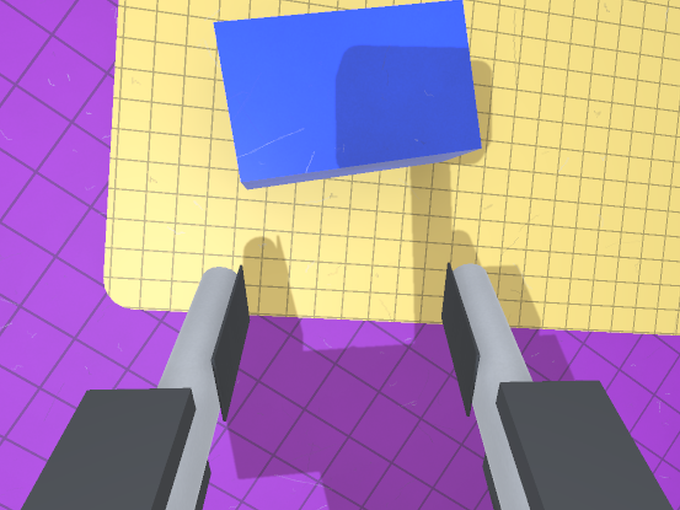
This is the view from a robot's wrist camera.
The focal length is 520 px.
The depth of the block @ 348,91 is 0.175 m.
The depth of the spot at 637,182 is 0.240 m.
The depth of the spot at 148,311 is 0.216 m.
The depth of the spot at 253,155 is 0.173 m.
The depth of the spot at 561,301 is 0.239 m.
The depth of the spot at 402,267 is 0.228 m.
